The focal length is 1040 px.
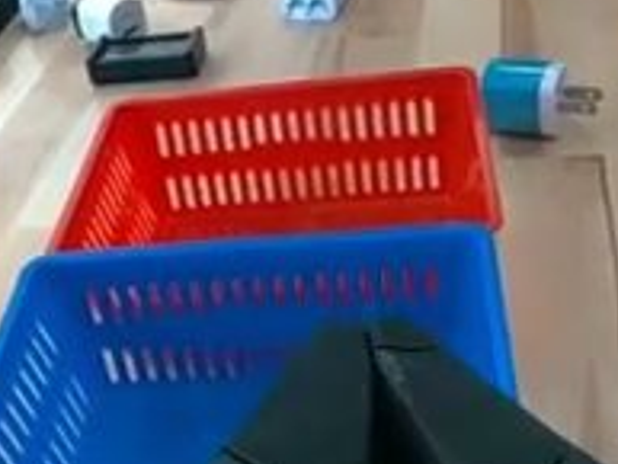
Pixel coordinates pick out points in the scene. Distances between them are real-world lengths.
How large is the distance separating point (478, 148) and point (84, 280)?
0.146 meters

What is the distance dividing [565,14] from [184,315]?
320 mm

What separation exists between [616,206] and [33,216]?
0.257 m

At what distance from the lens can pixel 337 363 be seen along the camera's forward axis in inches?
3.66

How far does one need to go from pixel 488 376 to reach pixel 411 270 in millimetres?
57

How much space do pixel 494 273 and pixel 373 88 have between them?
0.139 metres

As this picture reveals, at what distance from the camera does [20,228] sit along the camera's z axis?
0.468 metres

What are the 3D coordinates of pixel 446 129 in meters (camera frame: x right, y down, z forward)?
(0.056, -0.042, 0.423)

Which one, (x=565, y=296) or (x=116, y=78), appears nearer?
(x=565, y=296)

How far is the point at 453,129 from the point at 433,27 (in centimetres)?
17.3

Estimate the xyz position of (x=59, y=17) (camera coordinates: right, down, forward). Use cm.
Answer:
(-15.8, -13.6, 64.3)

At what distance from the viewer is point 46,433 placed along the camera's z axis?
1.066 feet

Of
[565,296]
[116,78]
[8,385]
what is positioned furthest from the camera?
[116,78]

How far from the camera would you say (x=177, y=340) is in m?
0.357

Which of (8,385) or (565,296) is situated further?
(565,296)

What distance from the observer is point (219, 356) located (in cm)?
36.0

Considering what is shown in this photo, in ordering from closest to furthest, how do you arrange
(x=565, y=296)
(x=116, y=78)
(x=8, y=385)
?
(x=8, y=385) → (x=565, y=296) → (x=116, y=78)

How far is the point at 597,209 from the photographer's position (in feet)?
1.388

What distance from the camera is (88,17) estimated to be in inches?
23.74

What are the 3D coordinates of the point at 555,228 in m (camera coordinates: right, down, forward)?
(0.098, -0.002, 0.417)

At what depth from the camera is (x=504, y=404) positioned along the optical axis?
0.085 metres

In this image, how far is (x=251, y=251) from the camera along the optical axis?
33.5 cm
